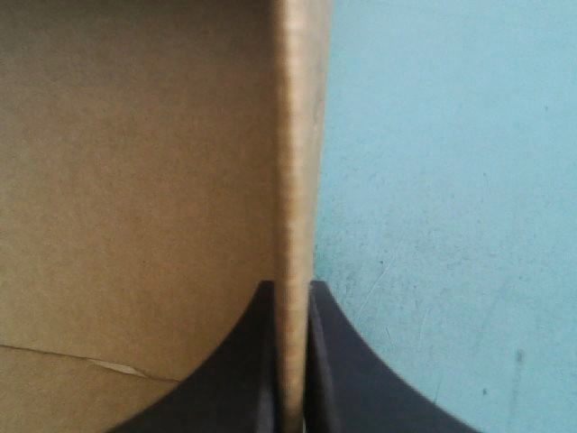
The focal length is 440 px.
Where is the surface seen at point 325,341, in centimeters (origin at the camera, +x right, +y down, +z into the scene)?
(0.7, 2.9, 8.8)

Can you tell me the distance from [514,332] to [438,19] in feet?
0.948

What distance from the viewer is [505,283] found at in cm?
34.9

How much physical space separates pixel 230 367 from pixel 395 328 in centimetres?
28.9

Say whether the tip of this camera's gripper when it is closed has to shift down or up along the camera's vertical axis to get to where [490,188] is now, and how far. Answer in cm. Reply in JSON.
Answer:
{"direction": "up", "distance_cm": 3.8}

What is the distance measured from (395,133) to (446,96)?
2.38 inches

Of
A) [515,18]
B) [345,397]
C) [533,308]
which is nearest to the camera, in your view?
[345,397]

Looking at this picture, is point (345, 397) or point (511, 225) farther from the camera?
point (511, 225)

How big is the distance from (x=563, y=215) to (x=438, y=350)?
0.152 meters

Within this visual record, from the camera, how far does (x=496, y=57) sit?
1.363 feet

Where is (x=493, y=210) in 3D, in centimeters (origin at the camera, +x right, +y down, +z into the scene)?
(16.9, 1.2, 36.8)

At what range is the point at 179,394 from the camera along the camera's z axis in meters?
0.068

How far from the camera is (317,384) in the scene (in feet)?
0.254

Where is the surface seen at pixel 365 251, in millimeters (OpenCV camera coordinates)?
(63, 45, 361)

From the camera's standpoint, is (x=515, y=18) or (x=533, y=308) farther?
(x=515, y=18)

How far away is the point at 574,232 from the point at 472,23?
0.694 ft

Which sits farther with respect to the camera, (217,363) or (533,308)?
(533,308)

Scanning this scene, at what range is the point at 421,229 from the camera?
0.365 meters

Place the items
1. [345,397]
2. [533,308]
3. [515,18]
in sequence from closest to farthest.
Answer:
1. [345,397]
2. [533,308]
3. [515,18]

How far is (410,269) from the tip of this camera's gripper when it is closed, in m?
0.254

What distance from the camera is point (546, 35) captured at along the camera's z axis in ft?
1.381

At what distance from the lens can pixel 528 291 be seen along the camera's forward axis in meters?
0.346

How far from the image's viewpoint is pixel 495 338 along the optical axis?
1.104 ft

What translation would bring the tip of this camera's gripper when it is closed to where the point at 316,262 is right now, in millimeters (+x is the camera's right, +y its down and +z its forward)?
(22, 22, 236)

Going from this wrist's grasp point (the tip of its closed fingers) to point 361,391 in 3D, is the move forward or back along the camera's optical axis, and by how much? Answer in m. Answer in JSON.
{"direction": "back", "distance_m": 0.052}

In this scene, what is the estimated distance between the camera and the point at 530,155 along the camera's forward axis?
1.255 ft
